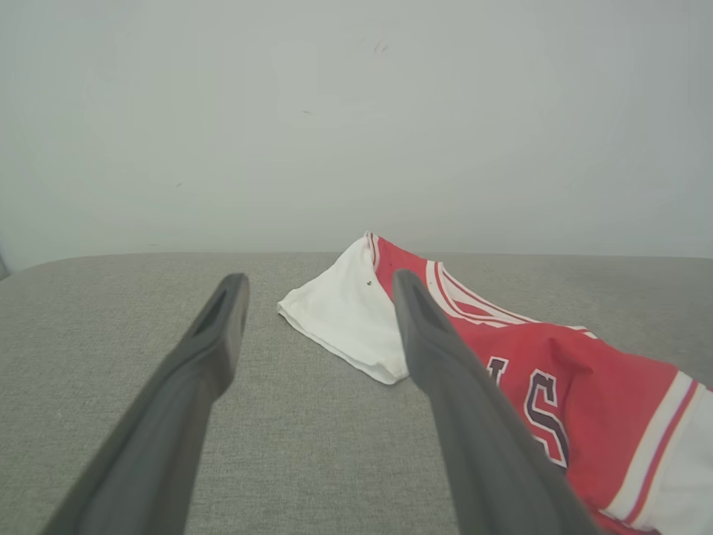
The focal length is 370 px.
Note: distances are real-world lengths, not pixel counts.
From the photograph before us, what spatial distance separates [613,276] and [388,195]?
0.338 metres

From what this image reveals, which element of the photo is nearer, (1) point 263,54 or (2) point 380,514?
(2) point 380,514

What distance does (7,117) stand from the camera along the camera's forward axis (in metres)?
0.493

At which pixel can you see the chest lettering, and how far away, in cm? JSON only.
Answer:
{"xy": [543, 397], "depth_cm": 24.6}

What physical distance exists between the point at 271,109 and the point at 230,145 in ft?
0.279

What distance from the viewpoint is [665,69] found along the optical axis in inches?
22.80

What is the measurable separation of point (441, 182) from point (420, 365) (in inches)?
22.76

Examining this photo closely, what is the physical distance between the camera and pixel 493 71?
0.548 m

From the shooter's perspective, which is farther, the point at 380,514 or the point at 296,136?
the point at 296,136

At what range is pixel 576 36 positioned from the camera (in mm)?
536

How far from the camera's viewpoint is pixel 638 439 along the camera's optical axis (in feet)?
0.716

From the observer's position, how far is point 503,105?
574 mm

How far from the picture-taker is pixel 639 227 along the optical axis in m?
0.721

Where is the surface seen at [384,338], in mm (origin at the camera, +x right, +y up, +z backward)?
(23, -60, -312)

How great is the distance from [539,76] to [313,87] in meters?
0.348

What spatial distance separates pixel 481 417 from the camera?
2.54 inches

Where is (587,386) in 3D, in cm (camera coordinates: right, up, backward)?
(14.3, -7.4, -23.4)

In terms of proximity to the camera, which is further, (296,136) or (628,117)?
(628,117)
